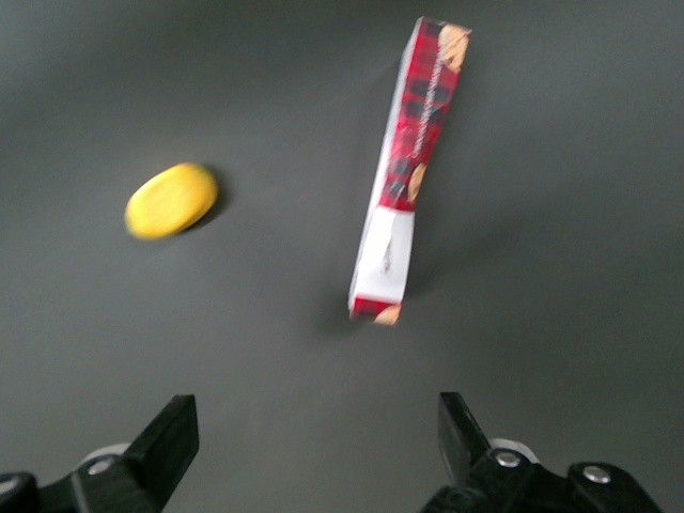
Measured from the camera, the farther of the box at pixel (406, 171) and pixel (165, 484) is the box at pixel (406, 171).
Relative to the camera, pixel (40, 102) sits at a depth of 368 millimetres.
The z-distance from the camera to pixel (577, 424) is 435 millimetres.
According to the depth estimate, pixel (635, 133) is 381 millimetres from the camera.
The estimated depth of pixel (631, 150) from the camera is 384 millimetres.
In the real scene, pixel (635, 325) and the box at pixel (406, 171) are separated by 295 millimetres, point to point.
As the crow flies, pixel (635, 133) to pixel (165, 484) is 453 millimetres.
